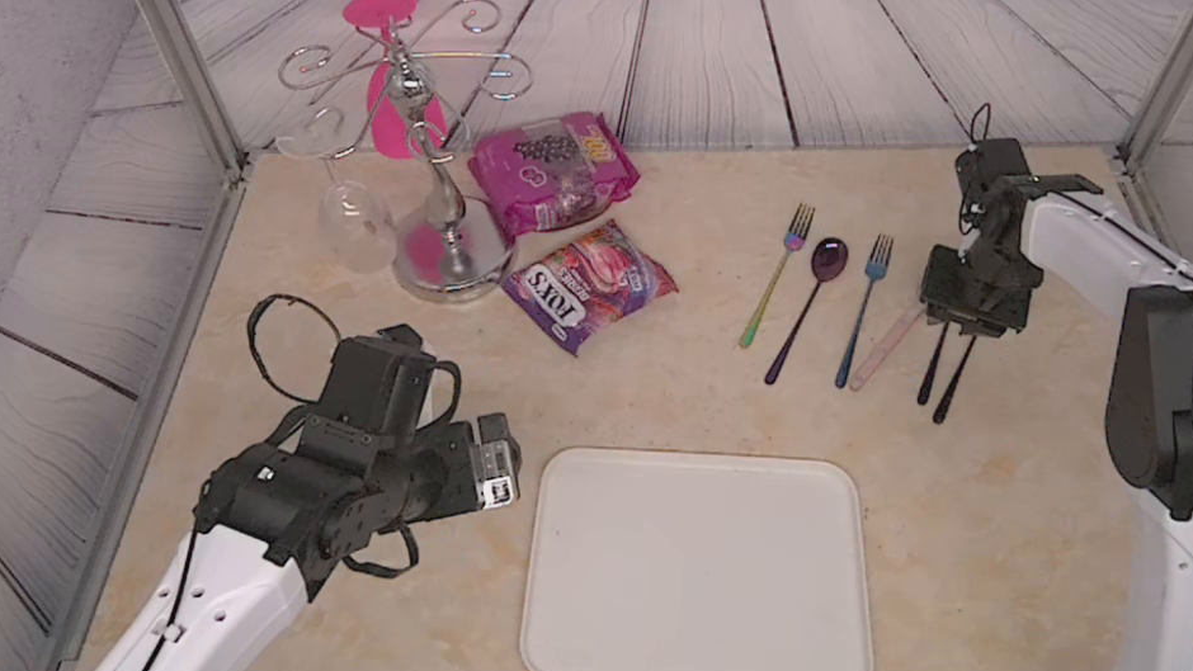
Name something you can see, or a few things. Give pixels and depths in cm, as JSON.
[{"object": "rainbow purple spoon", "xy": [828, 261], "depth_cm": 110.9}, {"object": "blue fork", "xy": [880, 254], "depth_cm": 112.6}, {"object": "clear wine glass", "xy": [358, 230], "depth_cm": 94.5}, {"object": "pink wine glass", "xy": [404, 118], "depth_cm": 97.2}, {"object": "magenta snack packet", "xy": [564, 169], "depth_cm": 113.3}, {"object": "rainbow green fork", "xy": [795, 240], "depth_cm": 114.5}]
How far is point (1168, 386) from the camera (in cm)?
58.0
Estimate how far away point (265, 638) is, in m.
0.510
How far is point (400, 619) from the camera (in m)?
0.863
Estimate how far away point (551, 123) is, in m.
1.191
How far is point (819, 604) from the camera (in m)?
0.862
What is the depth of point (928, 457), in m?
0.956
